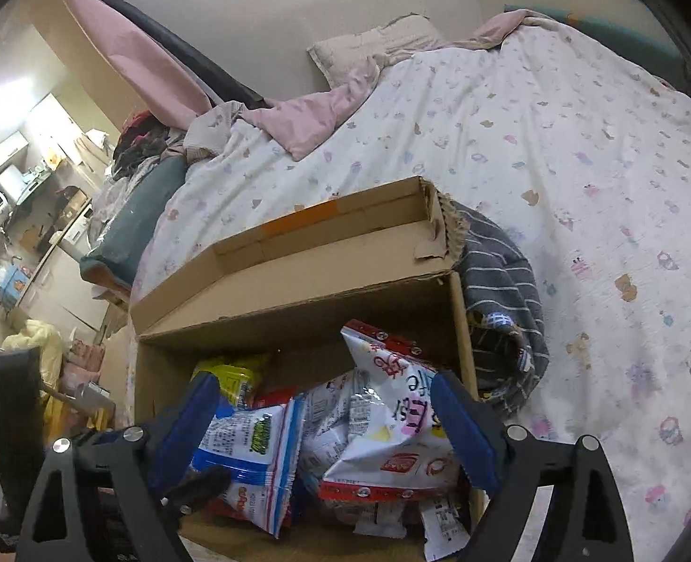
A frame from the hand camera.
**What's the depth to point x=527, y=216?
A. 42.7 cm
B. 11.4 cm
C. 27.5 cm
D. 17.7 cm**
C

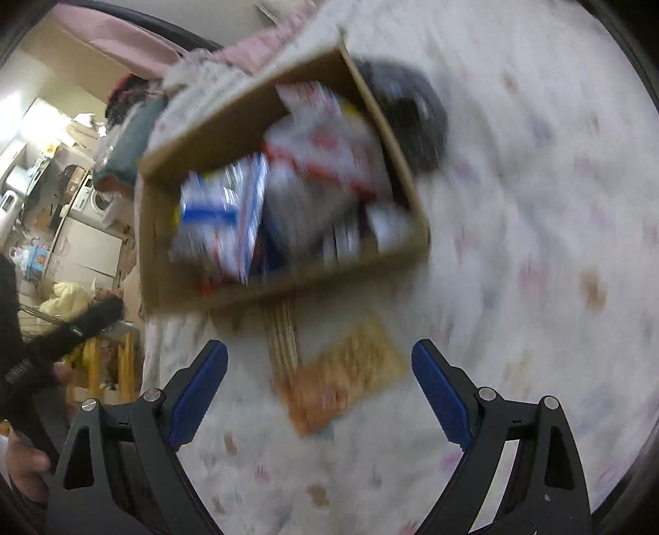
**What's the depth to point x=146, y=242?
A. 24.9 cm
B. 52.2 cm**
A

